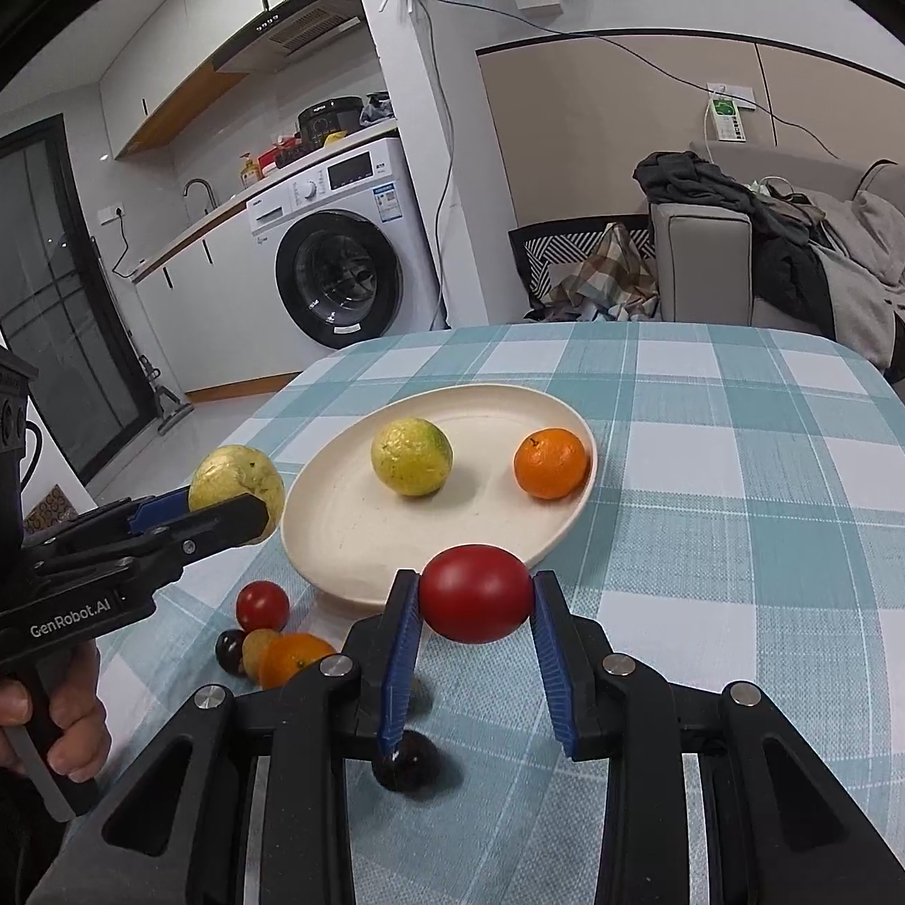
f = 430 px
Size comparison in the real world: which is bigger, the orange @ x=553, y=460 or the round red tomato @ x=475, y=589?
The orange
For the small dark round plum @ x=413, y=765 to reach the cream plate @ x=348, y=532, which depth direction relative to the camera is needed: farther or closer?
Farther
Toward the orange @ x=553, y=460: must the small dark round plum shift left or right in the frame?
Right
